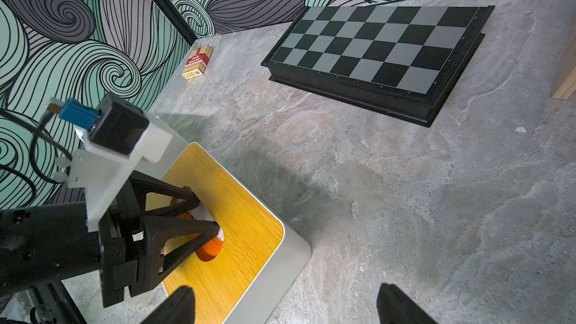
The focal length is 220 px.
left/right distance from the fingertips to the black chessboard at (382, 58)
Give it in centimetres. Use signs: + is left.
-14
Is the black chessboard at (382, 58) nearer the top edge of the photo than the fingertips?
yes
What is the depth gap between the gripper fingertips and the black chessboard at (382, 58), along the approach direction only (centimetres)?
27
